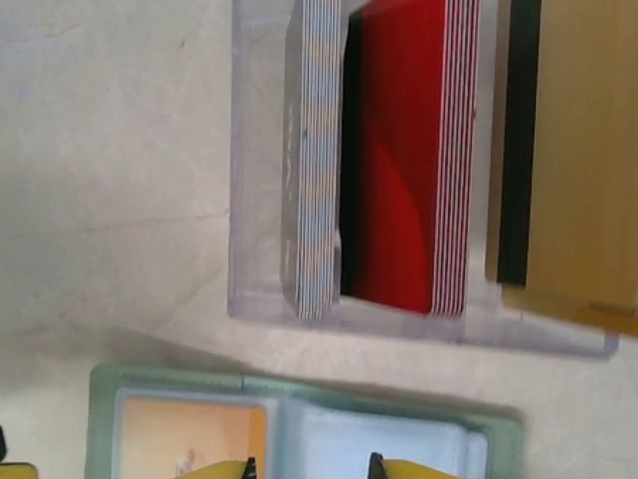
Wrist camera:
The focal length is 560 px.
Q: Give me the depth of the point at x=163, y=135. In meters, please. Return JSON.
A: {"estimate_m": 0.218}
Q: farther from camera: the point at x=362, y=476 or the point at x=34, y=285? Return JSON.
A: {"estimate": "point at x=34, y=285"}
Q: Tell me the distance from the viewpoint to the point at x=289, y=400. In meters, please. Return JSON.
A: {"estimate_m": 0.207}
Q: Between the point at x=399, y=50 and the point at x=163, y=135, how far is it in meters? Return JSON.
A: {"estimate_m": 0.106}
Q: Which lies at the greater depth: the point at x=399, y=50 or the point at x=19, y=217? Return JSON.
A: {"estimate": "point at x=19, y=217"}
